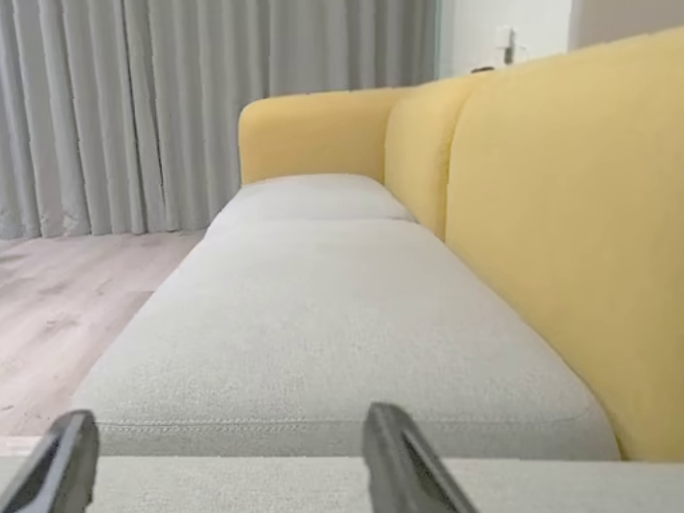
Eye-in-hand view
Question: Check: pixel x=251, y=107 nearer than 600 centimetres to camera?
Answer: Yep.

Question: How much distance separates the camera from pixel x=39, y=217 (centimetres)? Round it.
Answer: Somewhere near 375 centimetres.

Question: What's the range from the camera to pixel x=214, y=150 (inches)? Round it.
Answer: Pixel x=214, y=150 sits about 148 inches away.

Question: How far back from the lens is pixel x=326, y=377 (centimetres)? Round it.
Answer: About 66 centimetres from the camera.

